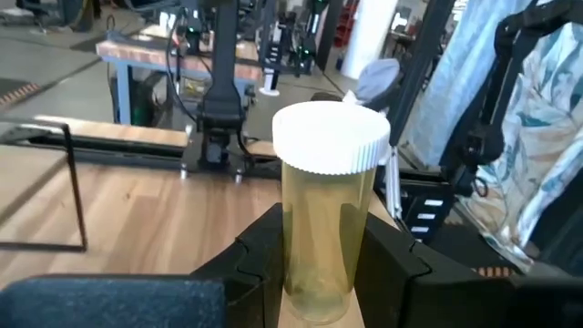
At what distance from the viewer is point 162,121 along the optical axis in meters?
2.265

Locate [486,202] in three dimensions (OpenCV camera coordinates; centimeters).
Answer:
(161.4, 30.2, 244.0)

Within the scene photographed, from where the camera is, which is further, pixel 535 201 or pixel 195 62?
pixel 535 201

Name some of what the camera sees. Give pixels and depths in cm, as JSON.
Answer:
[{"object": "yellow medicine bottle", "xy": [324, 227], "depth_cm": 7.7}]

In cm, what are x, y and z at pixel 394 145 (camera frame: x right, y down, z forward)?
(21.6, -4.5, 62.8)

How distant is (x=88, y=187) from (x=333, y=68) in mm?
5714

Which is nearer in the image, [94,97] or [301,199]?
[301,199]

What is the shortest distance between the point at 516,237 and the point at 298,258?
2665 mm

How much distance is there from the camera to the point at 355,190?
7.3cm

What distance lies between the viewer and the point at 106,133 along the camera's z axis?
65.1 centimetres

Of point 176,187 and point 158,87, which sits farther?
point 158,87

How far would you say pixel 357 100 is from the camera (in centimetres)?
221.1

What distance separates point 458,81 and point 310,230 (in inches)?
124.27

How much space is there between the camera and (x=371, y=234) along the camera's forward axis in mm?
79

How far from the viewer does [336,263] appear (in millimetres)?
83

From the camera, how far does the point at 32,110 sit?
2289 millimetres

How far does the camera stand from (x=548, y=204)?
6.720 ft

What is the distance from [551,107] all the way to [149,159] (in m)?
2.485
